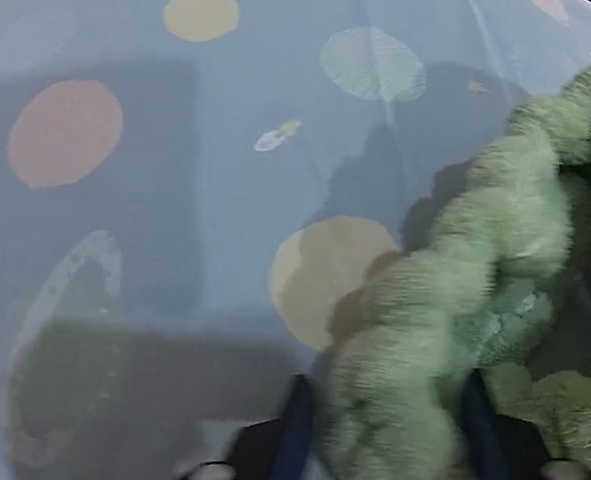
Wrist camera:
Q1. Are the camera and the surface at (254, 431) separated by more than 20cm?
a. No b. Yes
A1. a

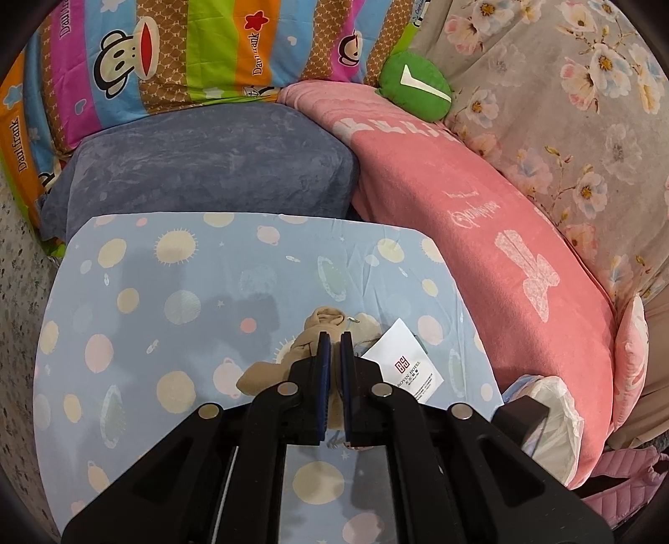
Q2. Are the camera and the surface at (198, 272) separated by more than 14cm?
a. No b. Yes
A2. b

